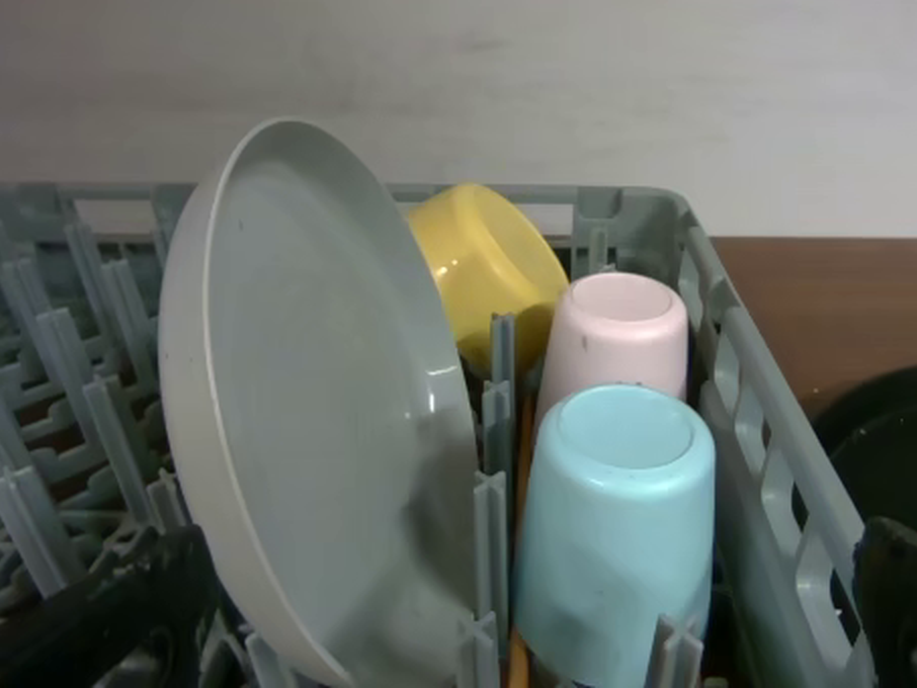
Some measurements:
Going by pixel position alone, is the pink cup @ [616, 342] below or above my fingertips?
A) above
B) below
A
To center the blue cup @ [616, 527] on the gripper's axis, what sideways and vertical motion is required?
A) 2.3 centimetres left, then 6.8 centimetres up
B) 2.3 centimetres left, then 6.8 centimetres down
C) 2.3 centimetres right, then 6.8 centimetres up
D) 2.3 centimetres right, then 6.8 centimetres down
D
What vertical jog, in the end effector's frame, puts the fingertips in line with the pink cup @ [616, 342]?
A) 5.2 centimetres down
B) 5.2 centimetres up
A
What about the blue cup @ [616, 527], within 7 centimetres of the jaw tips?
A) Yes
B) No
B
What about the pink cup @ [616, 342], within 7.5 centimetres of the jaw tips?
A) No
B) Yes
A
